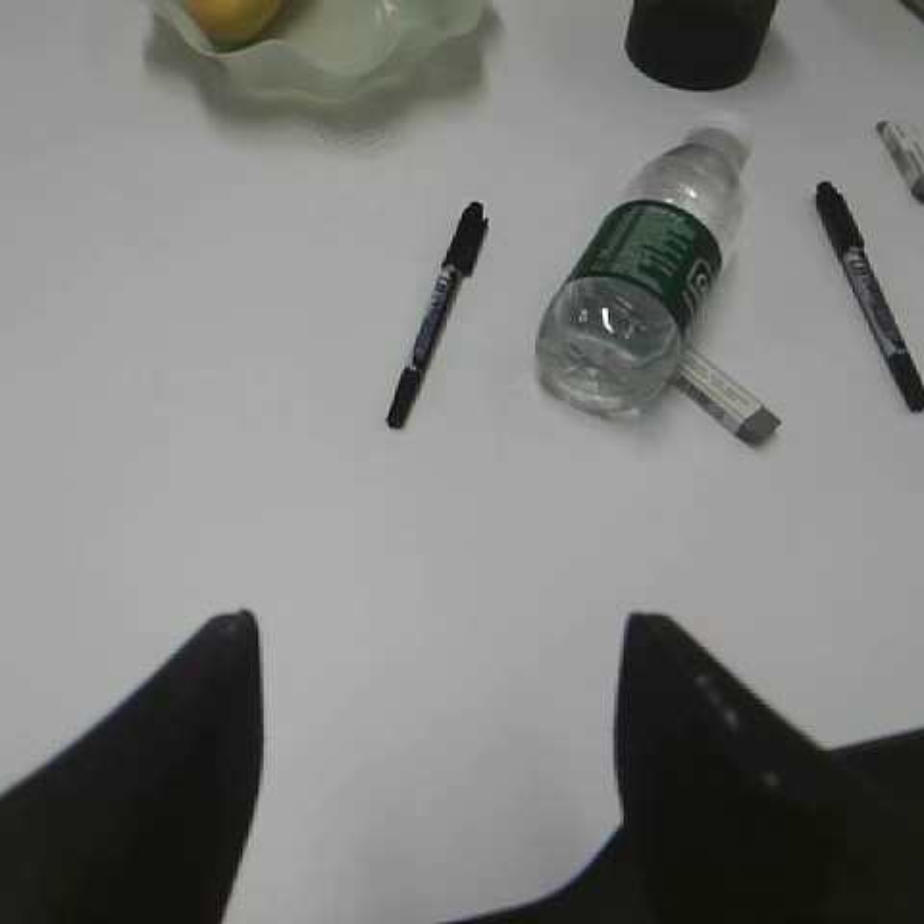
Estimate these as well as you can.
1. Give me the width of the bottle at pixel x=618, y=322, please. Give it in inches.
2.1 in wide.
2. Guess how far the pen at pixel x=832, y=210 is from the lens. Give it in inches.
It's 19.2 in away.
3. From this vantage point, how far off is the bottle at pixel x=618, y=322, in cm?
The camera is 38.9 cm from the bottle at pixel x=618, y=322.
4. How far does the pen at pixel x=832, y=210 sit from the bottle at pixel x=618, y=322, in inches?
Straight line: 6.9 in.
